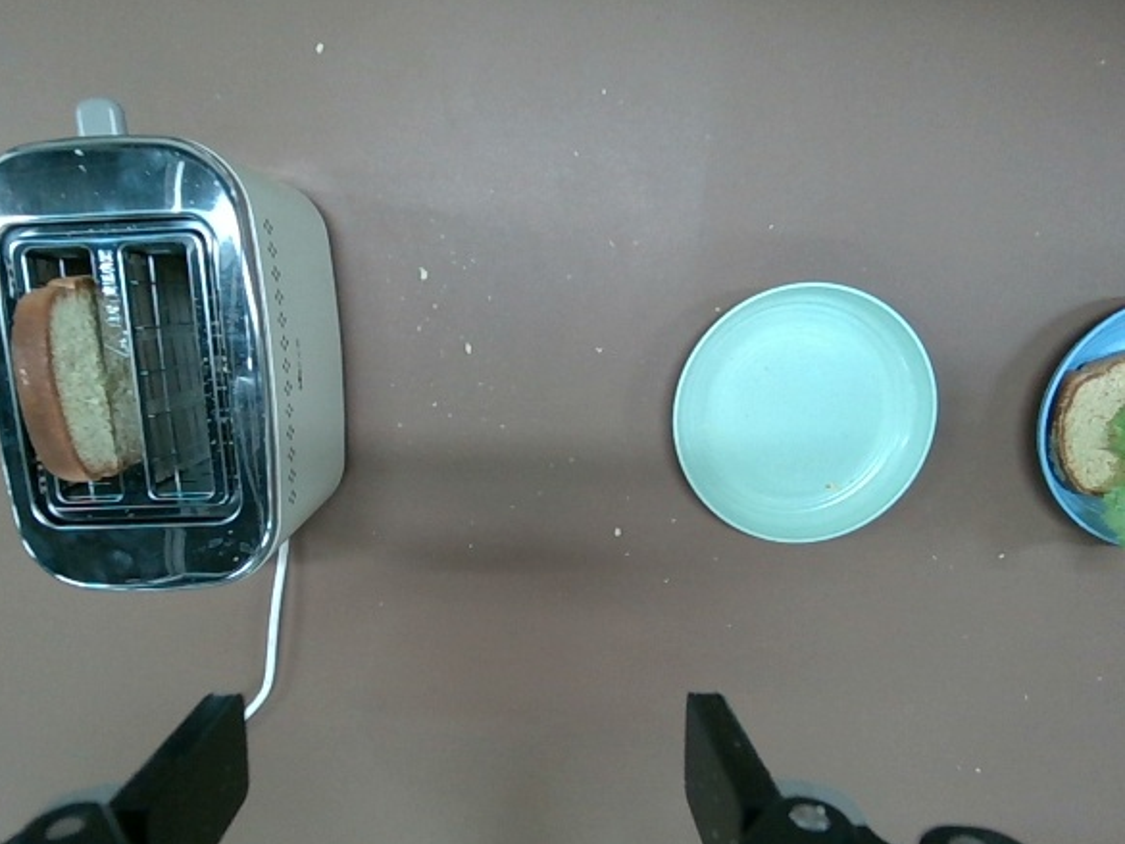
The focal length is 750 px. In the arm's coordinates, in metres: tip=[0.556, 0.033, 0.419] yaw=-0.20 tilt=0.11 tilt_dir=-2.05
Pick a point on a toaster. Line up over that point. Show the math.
Toaster: at (281, 343)
Spot straight below the gripper: (520, 399)
Offset right in the picture ≈ -0.132 m
Offset up in the picture ≈ 0.059 m
Picture right, in the arm's axes = (cos(yaw), sin(yaw)) = (cos(-0.20), sin(-0.20)) = (0.980, -0.199)
Picture up, in the arm's axes = (-sin(yaw), cos(yaw)) = (0.199, 0.980)
Move = offset right * picture right + offset up * picture up = -0.132 * (0.980, -0.199) + 0.059 * (0.199, 0.980) = (-0.118, 0.084) m
New position = tip + move = (0.556, 0.033) + (-0.118, 0.084) = (0.438, 0.117) m
Distance to move = sqrt((-0.118)^2 + 0.084^2) = 0.145 m
Already lined up (within 0.02 m)? 0.145 >= 0.02, so no
